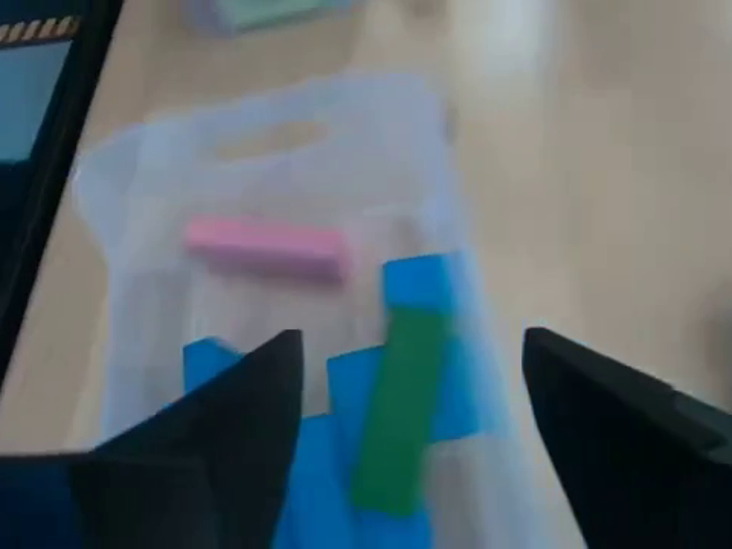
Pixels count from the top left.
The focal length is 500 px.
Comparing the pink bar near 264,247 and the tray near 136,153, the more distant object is the tray.
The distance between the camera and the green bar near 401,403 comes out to 0.177 m.
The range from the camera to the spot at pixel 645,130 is 0.239 m.
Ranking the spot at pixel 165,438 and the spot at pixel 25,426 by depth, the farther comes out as the spot at pixel 25,426.
